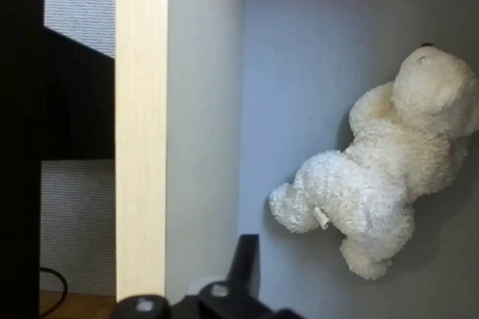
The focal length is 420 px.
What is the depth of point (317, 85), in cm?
37.5
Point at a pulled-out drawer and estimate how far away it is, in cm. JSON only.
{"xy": [141, 141], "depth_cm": 21.1}
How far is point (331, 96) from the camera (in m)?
0.375
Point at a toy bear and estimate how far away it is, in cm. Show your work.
Pixel: (377, 170)
Edge pixels: (334, 225), (457, 58)
Span in the image = √((457 − 334)² + (225 − 58)²) = 207 px
Physical span ≈ 14.9 cm
Distance = focal length × physical span ÷ span in the image = 420 × 14.9 ÷ 207 = 30.2 cm
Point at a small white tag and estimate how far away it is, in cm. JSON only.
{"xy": [321, 218], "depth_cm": 33.8}
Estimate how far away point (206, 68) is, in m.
0.272
